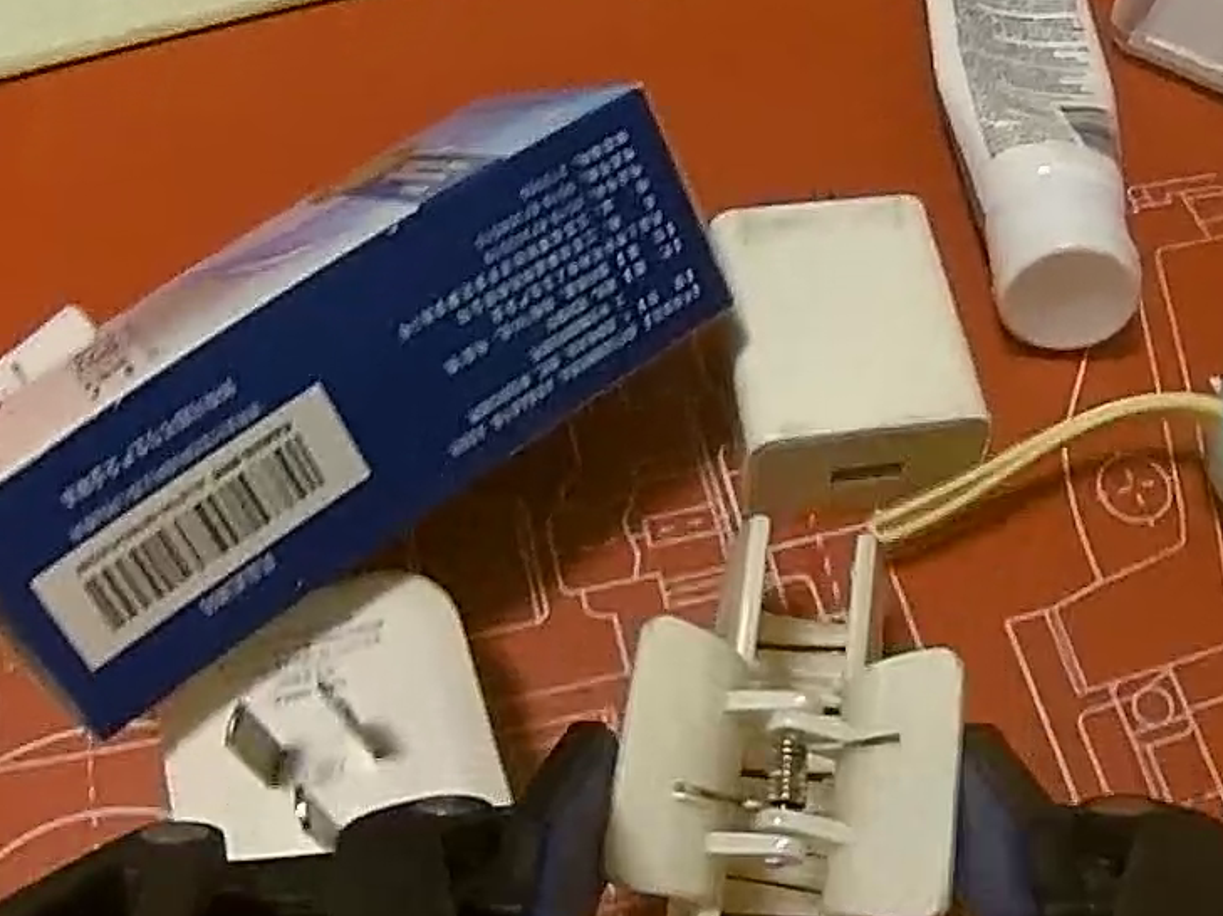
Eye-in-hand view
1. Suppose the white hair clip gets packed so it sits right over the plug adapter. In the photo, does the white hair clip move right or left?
left
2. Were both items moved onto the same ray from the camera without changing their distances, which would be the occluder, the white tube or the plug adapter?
the plug adapter
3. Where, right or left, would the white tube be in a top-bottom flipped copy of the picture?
right
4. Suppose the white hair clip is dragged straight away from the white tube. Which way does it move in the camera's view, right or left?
left
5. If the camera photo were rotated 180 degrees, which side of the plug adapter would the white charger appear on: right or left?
left
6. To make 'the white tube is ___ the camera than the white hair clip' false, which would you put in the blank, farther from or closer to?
closer to
